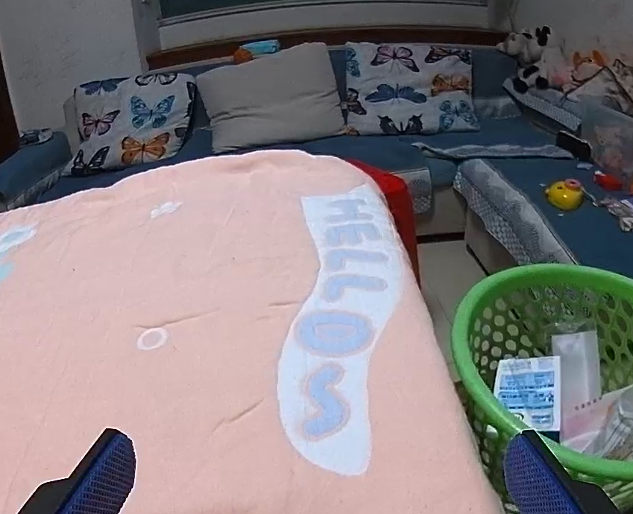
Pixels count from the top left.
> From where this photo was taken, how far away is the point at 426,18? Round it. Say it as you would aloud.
two hundred fifty-eight centimetres
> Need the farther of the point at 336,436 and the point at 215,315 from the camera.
the point at 215,315
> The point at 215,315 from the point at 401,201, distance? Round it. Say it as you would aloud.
seventy-five centimetres
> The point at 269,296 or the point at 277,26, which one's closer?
the point at 269,296
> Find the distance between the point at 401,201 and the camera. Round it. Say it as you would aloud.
one hundred four centimetres
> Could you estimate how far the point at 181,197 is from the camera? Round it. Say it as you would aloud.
sixty centimetres
